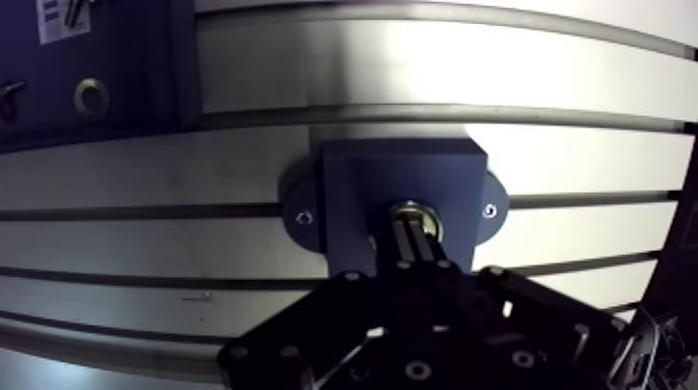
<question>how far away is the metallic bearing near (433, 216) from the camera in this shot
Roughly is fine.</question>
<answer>18 centimetres</answer>
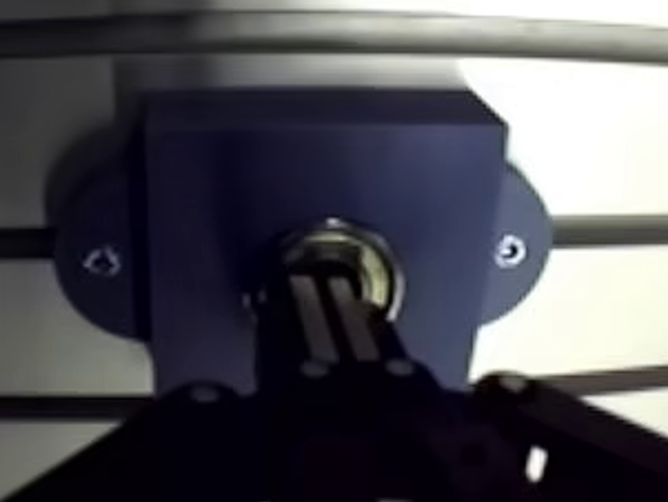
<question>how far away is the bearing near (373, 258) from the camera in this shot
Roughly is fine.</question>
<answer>18 centimetres</answer>
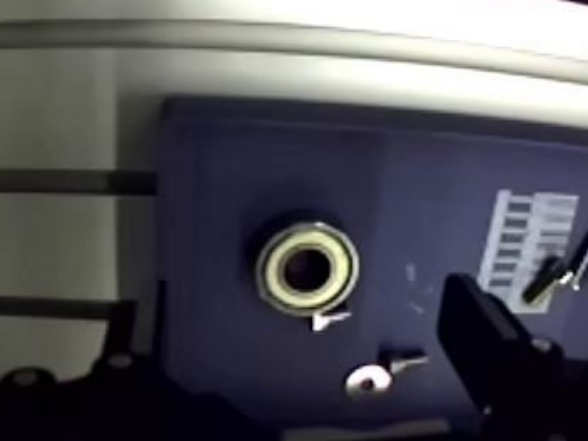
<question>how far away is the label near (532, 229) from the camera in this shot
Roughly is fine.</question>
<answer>23 centimetres</answer>
